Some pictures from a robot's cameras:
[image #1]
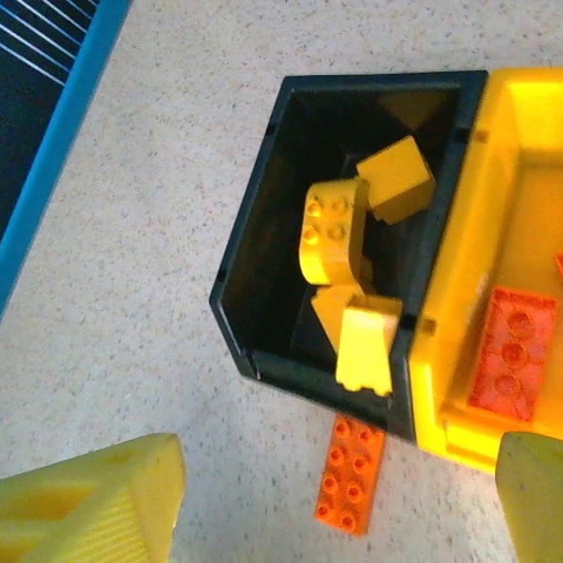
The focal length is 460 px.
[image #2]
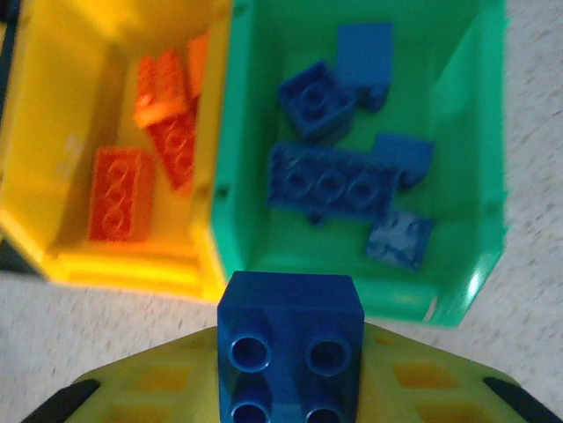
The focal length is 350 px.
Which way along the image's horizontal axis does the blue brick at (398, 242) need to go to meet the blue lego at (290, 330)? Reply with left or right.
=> Left
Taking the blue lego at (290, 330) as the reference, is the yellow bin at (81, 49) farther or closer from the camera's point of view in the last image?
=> Farther
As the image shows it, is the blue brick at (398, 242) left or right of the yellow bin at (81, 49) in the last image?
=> Right
